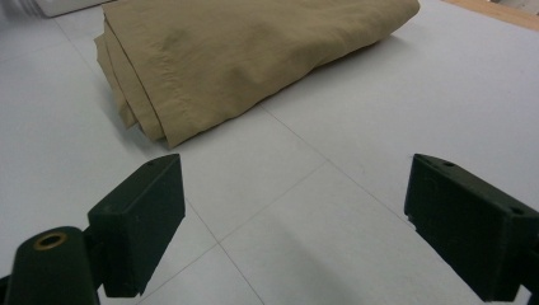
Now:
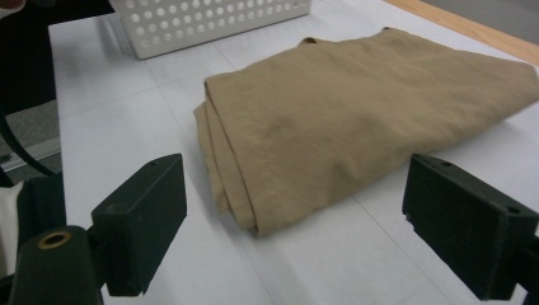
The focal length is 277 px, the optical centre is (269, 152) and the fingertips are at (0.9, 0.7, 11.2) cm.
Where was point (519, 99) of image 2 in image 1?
[398, 7]
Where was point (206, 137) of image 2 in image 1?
[106, 58]
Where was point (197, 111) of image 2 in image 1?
[97, 39]
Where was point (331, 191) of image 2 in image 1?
[235, 97]
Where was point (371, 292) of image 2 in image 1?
[277, 175]
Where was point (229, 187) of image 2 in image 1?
[131, 97]
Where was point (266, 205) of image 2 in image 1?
[171, 111]
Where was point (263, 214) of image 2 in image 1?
[169, 120]
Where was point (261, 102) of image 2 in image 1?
[157, 19]
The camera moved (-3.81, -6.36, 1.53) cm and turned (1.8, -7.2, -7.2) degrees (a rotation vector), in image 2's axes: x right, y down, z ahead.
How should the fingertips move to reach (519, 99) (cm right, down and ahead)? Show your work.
In image 1: (398, 7)
Lens distortion: small
Without the rotation = (398, 7) rotated by (-1.8, 7.2, 7.2) degrees = (459, 28)
Parallax in y = 28 - 99 = -71 px
Pixels from centre = 28 - 152 = -124 px
Depth = (focal length * move down - pixels from centre * move ahead) / parallax = (277 * (-6.36) - (-124) * 1.53) / (-71) = (-1761.72 - (-189.72)) / (-71) = -1572 / (-71) = 22.1 cm
Right of the camera ~ 20.2 cm
Down from the camera ~ -4.2 cm
Offset = (right, down, depth) - fingertips = (20.2, -4.2, 22.1) - (0.9, 0.7, 11.2) = (19.3, -4.9, 10.9) cm
Between the fingers? no
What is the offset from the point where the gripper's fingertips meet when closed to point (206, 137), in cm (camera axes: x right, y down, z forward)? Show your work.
In image 1: (106, 58)
Lens distortion: small
Without the rotation = (106, 58) rotated by (-1.8, 7.2, 7.2) degrees = (162, 57)
Parallax in y = 57 - 137 = -80 px
Pixels from centre = 57 - 152 = -95 px
Depth = (focal length * move down - pixels from centre * move ahead) / parallax = (277 * (-6.36) - (-95) * 1.53) / (-80) = (-1761.72 - (-145.35)) / (-80) = -1616.37 / (-80) = 20.2 cm
Right of the camera = (x - centre x) * depth / focal length = (206 - 269) * 20.2 / 277 = -4.6 cm
Down from the camera = (y - centre y) * depth / focal length = (137 - 152) * 20.2 / 277 = -1.1 cm
Offset = (right, down, depth) - fingertips = (-4.6, -1.1, 20.2) - (0.9, 0.7, 11.2) = (-5.5, -1.8, 9.0) cm
Between the fingers? no
